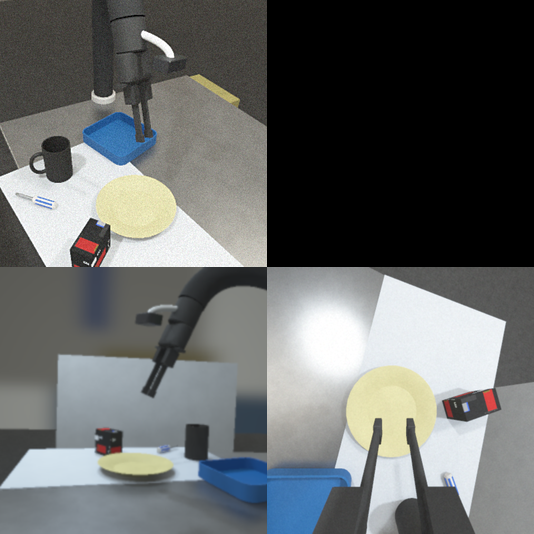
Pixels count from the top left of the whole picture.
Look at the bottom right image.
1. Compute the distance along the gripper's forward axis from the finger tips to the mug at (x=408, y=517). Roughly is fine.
The mug at (x=408, y=517): 7 cm.
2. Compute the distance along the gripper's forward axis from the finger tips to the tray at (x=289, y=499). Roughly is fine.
The tray at (x=289, y=499): 9 cm.
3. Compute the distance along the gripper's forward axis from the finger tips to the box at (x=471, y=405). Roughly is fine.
The box at (x=471, y=405): 14 cm.
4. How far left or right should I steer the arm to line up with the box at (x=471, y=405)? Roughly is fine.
15 cm to the right, approximately.
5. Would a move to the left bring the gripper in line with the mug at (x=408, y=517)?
No
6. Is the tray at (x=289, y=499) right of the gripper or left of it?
Confirmed: left.
